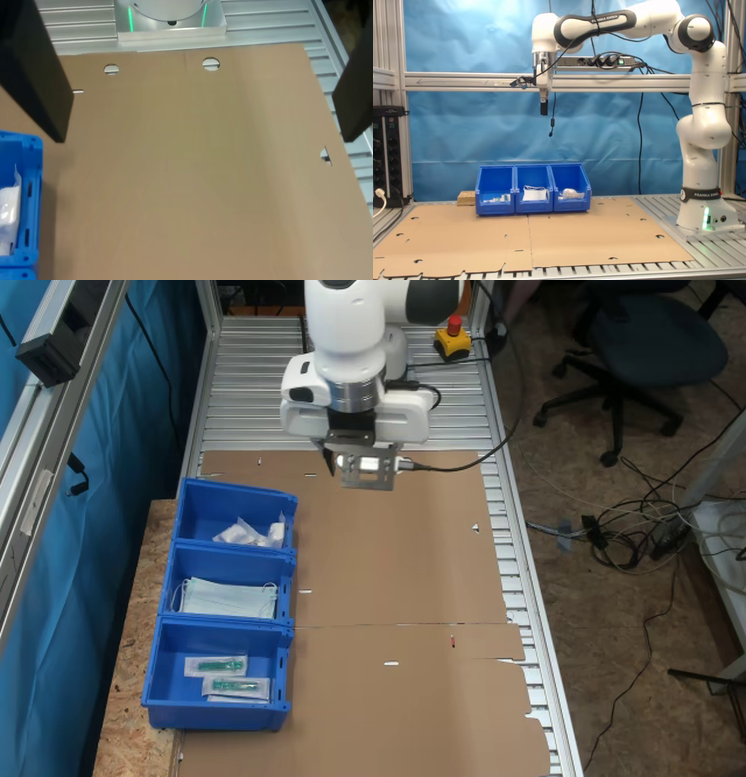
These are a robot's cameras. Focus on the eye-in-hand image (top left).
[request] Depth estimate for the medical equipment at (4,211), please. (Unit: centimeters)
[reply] 44.7 centimeters
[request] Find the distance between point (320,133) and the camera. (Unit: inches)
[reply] 24.1 inches
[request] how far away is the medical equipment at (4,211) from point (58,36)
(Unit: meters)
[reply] 0.355 meters
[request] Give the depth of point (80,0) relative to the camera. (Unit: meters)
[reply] 0.734 meters
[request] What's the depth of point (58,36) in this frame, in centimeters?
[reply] 68.3 centimeters
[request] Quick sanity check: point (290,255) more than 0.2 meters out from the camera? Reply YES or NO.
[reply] YES
